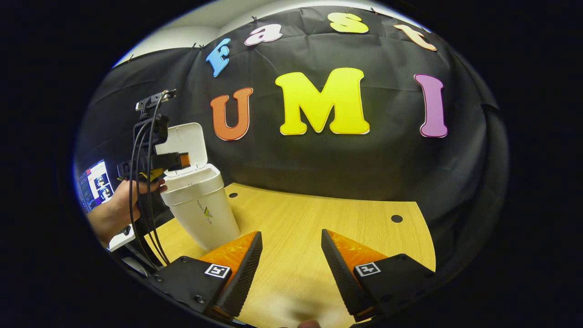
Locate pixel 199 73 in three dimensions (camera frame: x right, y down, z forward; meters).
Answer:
(-0.631, -0.739, 0.631)

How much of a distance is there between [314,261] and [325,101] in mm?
614

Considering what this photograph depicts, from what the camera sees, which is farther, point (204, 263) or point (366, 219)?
point (366, 219)

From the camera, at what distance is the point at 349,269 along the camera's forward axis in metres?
0.07

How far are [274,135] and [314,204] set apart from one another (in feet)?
1.29

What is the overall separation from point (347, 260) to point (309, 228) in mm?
446

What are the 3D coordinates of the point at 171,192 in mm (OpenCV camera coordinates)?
(-287, 64, 254)

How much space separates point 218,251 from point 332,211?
551mm

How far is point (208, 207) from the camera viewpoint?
34.1 cm

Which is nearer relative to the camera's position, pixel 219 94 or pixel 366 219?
pixel 366 219

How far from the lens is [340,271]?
76 millimetres

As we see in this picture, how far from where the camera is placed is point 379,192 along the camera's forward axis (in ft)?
1.83

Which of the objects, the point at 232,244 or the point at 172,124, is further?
the point at 172,124

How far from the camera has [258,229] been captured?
1.653 feet

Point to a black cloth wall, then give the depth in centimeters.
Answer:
(341, 164), 56.2 centimeters

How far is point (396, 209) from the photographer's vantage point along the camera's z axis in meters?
0.50

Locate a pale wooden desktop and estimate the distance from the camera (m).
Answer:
(310, 223), 0.524 m

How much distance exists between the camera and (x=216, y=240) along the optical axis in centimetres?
38.5

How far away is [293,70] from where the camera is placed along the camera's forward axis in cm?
48.9
